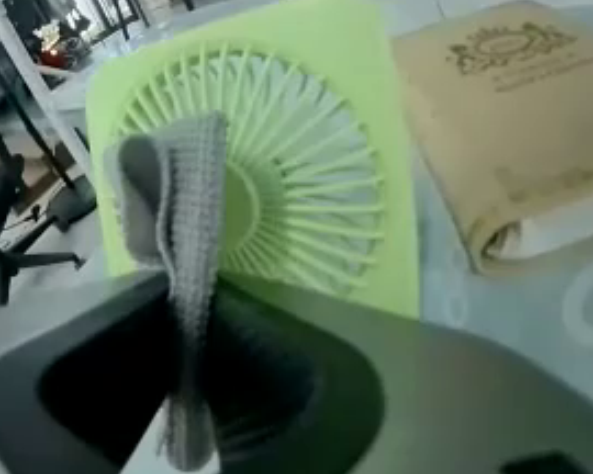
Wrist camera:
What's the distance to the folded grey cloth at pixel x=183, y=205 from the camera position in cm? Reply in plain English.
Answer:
Depth: 9.1 centimetres.
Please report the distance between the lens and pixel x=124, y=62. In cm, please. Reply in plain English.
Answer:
11.1 centimetres.
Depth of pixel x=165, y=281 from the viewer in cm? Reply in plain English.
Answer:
9.8 centimetres, roughly.
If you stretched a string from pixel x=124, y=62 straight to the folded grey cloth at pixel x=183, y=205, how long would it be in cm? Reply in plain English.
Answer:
They're about 7.6 centimetres apart.
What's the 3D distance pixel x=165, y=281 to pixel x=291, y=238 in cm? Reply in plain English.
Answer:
About 4.4 centimetres.
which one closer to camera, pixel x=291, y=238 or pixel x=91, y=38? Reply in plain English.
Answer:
Pixel x=291, y=238 is closer.
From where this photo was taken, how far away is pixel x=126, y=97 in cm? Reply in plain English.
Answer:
Close to 11.5 centimetres.
